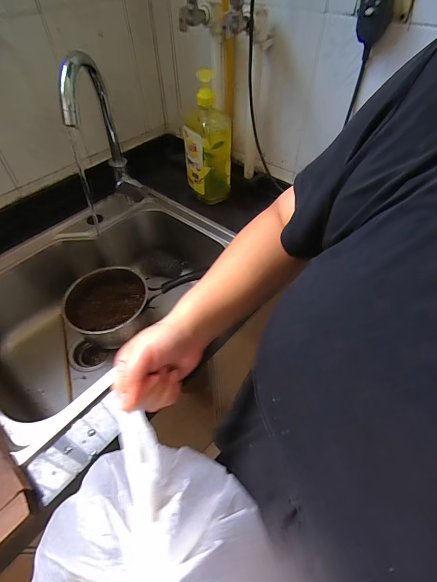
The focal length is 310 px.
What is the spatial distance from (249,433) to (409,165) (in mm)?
285

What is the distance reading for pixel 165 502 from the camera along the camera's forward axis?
258 mm

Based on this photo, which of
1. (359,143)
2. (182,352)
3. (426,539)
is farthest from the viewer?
(182,352)

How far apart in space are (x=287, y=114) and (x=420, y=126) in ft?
1.895

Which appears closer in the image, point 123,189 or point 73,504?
point 73,504

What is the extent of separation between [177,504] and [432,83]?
0.339m

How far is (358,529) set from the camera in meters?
0.163

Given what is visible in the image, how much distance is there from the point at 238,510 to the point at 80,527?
129mm

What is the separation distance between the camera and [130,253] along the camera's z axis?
0.859 metres

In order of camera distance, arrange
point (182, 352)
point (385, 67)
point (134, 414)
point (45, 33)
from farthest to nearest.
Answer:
point (45, 33) → point (385, 67) → point (182, 352) → point (134, 414)

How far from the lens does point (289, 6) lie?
0.556 metres

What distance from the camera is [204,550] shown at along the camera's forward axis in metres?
0.237

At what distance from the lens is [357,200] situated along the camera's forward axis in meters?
0.216

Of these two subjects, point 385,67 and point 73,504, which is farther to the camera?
point 385,67

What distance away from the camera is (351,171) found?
0.231m

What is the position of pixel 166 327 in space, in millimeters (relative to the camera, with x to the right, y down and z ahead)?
(-53, 37, 317)

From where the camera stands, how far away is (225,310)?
0.351 meters

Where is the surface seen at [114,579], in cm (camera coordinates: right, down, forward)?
(-7.5, 20.7, 22.4)

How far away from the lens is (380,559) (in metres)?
0.152

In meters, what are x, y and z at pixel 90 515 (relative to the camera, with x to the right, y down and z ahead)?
(-0.102, 0.179, 0.250)

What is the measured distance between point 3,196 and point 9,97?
1.238ft

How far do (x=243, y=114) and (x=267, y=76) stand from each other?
0.094 m

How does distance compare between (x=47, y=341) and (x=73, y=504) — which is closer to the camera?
(x=73, y=504)
